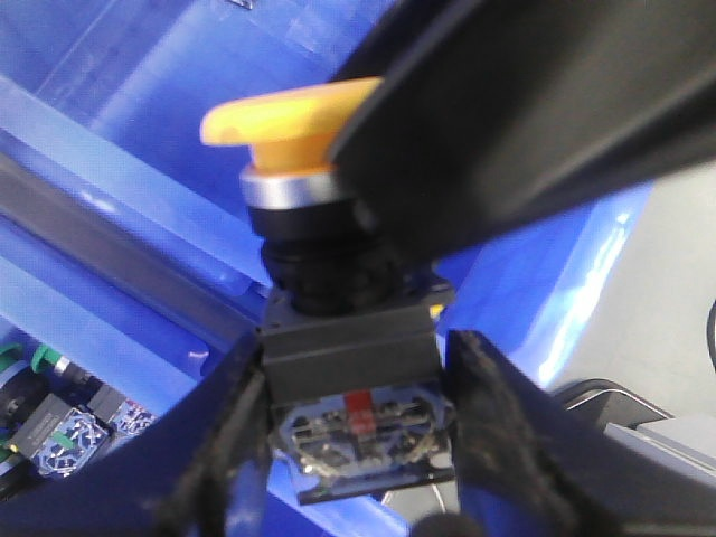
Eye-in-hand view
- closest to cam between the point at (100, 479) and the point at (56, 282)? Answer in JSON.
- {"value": "point at (100, 479)"}
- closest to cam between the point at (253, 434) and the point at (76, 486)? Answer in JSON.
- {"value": "point at (76, 486)"}
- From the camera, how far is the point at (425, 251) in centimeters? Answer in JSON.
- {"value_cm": 8.0}
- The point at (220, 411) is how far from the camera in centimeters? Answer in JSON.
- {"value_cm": 8.3}
